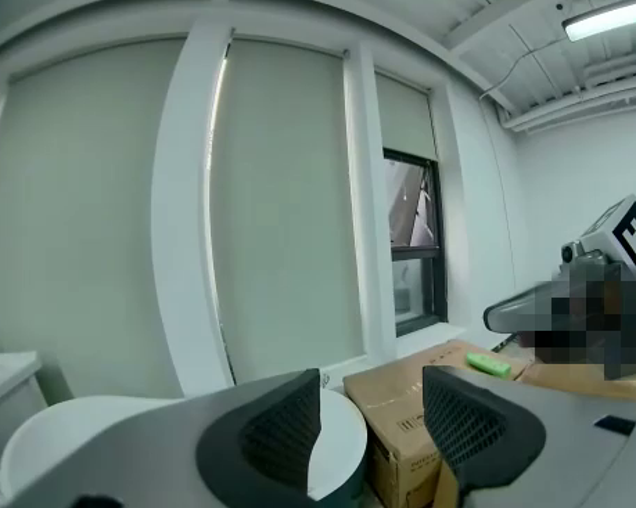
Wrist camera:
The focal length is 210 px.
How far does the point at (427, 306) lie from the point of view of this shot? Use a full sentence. Seen from the camera, the point at (427, 306) lies at a depth of 64.2 inches.
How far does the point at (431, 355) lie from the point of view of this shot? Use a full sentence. Seen from the camera, the point at (431, 355) lies at a depth of 33.7 inches.
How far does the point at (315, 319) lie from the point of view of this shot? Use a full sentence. Seen from the camera, the point at (315, 319) lies at a depth of 44.2 inches.
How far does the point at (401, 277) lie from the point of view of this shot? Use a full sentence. Seen from the camera, the point at (401, 277) lies at a depth of 62.7 inches.
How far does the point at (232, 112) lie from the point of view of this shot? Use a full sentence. Seen from the camera, the point at (232, 112) lies at a depth of 39.3 inches.
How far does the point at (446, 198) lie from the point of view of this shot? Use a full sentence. Seen from the camera, the point at (446, 198) lies at a depth of 55.5 inches.
